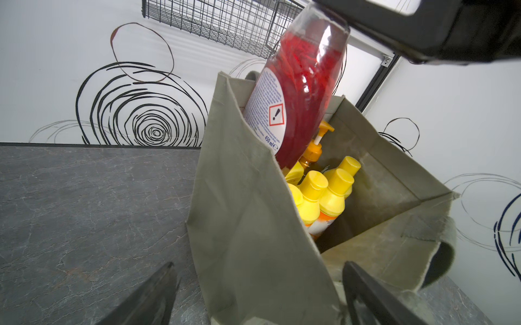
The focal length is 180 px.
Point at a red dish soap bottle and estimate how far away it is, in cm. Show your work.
Position in the image: (288, 102)
Edge pixels: (262, 70), (328, 102)
Span in pixels = √((328 − 262)² + (102 − 70)²) = 73 px
Physical span ≈ 6.2 cm
Depth = focal length × physical span ÷ span in pixels = 180 × 6.2 ÷ 73 = 15.3 cm
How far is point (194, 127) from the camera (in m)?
0.571
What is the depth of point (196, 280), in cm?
31.5
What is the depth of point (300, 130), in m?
0.159
